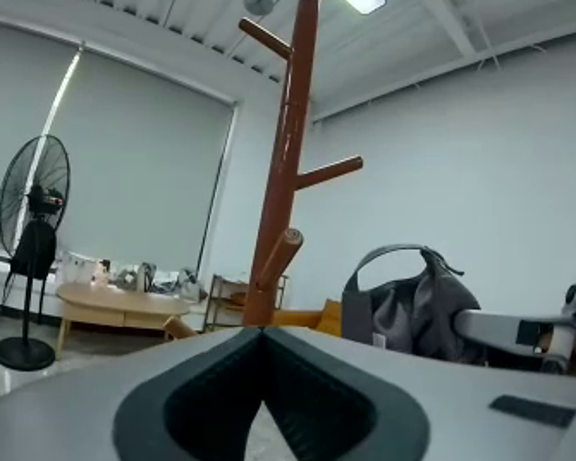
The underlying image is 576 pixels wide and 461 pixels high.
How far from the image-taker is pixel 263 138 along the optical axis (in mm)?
2738

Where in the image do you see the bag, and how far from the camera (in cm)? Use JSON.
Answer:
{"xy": [403, 303], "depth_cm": 27.2}

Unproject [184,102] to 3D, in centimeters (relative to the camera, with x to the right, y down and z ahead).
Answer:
(-104.3, -130.8, 231.9)

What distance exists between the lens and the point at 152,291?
215.9 centimetres

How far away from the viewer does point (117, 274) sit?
2.03 metres

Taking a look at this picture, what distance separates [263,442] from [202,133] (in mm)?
2611

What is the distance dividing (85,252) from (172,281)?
0.85 m

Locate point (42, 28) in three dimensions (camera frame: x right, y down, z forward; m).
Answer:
(-2.213, -1.809, 1.317)

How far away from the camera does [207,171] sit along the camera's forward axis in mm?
2539

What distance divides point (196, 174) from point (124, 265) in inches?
44.62

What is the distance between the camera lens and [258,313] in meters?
0.26

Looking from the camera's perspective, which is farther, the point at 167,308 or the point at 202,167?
the point at 202,167

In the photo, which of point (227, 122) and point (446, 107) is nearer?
point (446, 107)

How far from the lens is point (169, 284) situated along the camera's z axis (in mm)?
2301

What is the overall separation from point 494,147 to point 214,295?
103.04 inches

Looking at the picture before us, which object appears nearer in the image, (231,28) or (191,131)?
(231,28)

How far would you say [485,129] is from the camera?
161.9 centimetres

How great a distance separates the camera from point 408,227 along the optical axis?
204.6 cm
